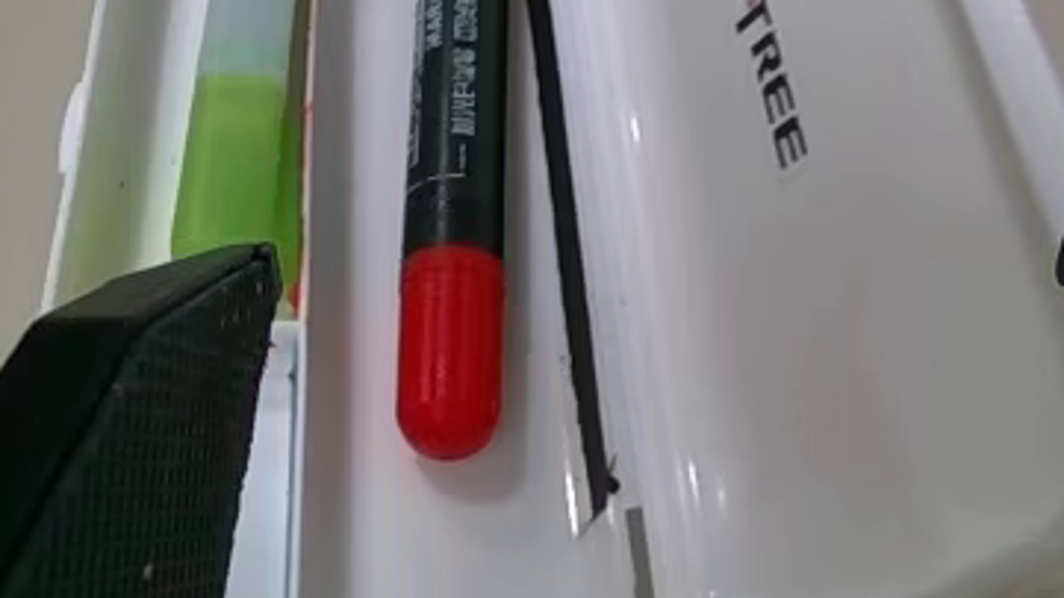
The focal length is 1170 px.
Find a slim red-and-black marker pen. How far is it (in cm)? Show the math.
Pixel: (455, 195)
Endpoints: (407, 172), (501, 175)
Size in pixels = √((501 − 407)² + (175 − 172)²) = 94 px
Physical size ≈ 1.7 cm
Distance from the camera = focal length × physical size / size in pixels = 1170 × 1.7 / 94 = 21.2 cm
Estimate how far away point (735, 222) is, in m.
0.176
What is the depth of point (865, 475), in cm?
13.7
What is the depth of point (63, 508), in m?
0.061
